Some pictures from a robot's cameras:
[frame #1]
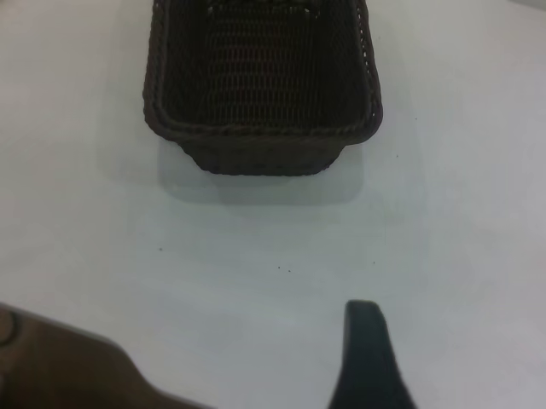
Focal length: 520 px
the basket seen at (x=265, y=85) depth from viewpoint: 56 centimetres
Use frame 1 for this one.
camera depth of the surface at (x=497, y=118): 57 centimetres
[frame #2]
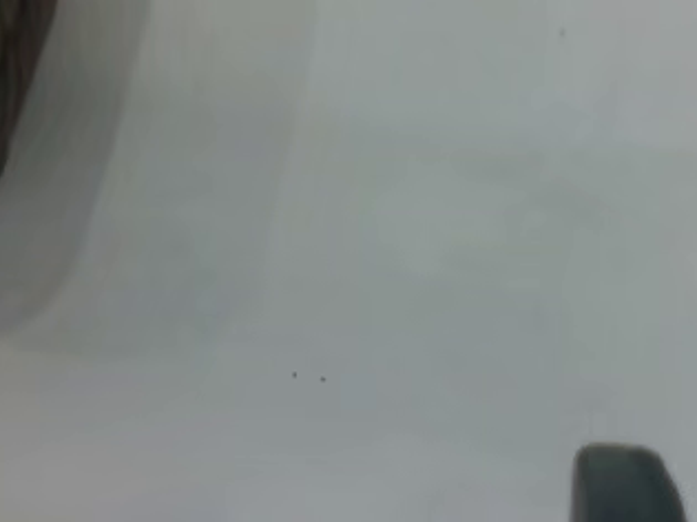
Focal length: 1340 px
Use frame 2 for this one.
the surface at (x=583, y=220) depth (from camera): 49 centimetres
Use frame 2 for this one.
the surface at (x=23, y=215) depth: 49 centimetres
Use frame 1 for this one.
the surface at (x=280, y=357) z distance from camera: 42 centimetres
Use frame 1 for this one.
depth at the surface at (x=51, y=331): 42 centimetres
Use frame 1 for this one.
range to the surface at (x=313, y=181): 51 centimetres
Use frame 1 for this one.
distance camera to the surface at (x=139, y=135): 52 centimetres
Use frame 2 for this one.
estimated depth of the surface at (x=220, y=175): 49 centimetres
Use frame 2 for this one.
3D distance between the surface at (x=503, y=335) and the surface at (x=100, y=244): 15 centimetres
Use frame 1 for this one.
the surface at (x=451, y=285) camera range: 46 centimetres
